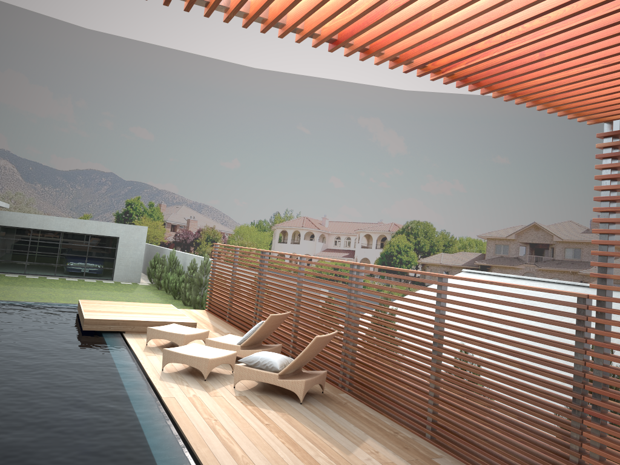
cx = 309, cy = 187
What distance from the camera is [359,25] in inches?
116

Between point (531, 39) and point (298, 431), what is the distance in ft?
14.5

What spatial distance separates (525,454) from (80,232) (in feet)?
79.9

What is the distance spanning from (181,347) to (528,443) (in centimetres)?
486

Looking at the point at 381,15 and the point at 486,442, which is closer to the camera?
the point at 381,15

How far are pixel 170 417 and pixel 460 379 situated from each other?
558 cm

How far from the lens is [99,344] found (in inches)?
338

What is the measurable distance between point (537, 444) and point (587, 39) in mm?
3385

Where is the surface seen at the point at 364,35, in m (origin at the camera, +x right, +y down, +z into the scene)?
(0.32, -0.89, 3.13)

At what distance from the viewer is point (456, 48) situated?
305 centimetres

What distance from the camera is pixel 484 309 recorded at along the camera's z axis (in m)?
5.13

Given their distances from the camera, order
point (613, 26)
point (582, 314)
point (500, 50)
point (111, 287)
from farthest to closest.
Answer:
point (111, 287)
point (582, 314)
point (500, 50)
point (613, 26)

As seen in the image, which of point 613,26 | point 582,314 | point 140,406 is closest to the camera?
point 613,26

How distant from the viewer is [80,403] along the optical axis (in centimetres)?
566

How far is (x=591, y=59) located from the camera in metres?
3.02

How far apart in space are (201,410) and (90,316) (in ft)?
15.5

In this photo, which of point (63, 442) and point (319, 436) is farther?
point (319, 436)

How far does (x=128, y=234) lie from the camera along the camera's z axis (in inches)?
1032

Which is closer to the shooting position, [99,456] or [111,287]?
[99,456]

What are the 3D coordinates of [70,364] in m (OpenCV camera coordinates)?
(-3.20, 2.37, 7.16)

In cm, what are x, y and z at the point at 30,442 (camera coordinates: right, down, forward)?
(-237, 216, 454)

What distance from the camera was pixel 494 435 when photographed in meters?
4.84

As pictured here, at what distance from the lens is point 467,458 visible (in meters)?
5.17
